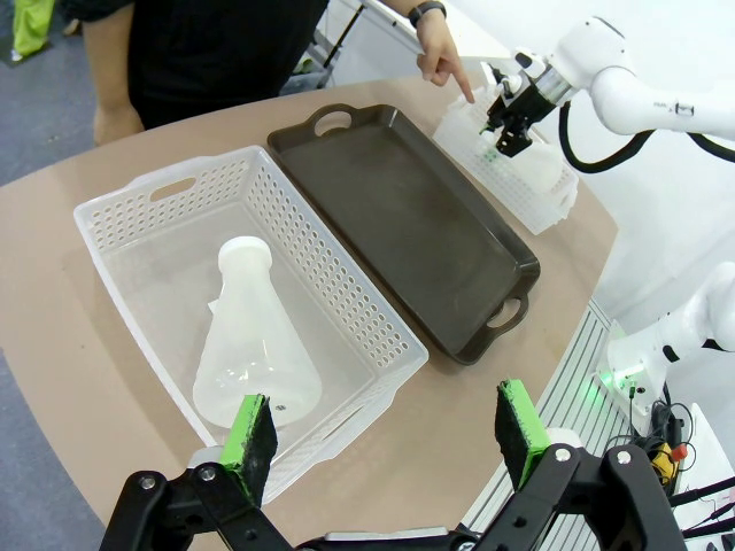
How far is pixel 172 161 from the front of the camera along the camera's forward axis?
455mm

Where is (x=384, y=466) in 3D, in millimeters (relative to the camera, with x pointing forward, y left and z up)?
(389, -18, -186)

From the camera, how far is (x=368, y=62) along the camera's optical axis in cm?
193.9

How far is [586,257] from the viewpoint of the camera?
0.789 meters

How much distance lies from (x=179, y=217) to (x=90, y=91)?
1.746 metres

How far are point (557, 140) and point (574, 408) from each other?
1.125 meters

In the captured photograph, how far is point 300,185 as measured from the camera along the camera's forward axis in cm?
51.8

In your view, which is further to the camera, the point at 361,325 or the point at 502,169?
the point at 502,169

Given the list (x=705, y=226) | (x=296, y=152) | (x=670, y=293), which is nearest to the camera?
(x=296, y=152)

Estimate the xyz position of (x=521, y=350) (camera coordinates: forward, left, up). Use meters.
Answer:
(0.561, -0.222, -0.100)

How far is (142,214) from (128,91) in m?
0.327

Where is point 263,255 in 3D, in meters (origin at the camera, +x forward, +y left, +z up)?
(0.389, 0.098, 0.024)

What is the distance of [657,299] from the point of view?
140.3 centimetres

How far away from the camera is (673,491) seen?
691 millimetres

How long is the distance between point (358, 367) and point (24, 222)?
39.9cm

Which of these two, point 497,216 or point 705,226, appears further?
point 705,226

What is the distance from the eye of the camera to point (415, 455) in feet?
1.345

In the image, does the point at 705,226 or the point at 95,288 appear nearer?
the point at 95,288

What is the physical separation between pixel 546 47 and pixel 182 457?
5.564 ft

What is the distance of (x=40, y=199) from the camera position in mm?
350

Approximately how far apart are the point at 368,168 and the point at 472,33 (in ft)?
3.534

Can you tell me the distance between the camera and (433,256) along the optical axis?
56.4cm

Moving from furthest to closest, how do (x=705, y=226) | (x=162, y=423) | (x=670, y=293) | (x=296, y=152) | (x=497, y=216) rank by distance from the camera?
(x=670, y=293) → (x=705, y=226) → (x=497, y=216) → (x=296, y=152) → (x=162, y=423)
